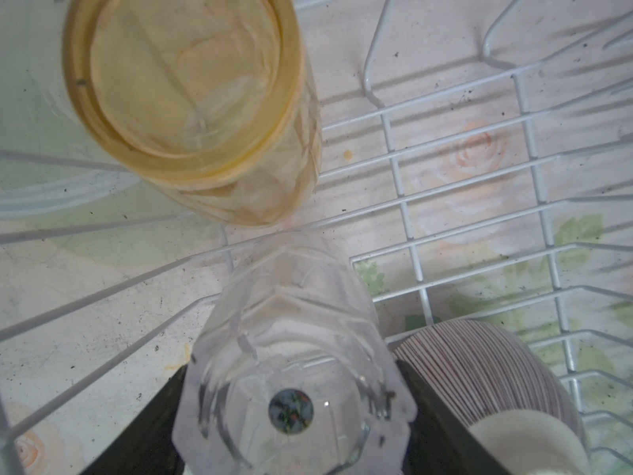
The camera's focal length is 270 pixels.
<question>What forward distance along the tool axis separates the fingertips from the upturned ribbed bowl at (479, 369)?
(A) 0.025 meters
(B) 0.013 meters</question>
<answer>A</answer>
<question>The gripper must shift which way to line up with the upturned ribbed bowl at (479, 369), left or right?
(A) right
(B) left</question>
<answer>A</answer>
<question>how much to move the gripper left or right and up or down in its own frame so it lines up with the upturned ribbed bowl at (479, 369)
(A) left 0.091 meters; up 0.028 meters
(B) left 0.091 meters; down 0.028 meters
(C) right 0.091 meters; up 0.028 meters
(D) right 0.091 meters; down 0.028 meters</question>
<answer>D</answer>
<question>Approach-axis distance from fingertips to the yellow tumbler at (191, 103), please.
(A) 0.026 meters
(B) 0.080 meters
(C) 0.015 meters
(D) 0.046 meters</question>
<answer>C</answer>
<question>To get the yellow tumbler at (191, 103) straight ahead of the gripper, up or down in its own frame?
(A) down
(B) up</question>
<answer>B</answer>
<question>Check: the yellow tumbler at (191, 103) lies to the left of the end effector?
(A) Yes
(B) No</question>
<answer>A</answer>
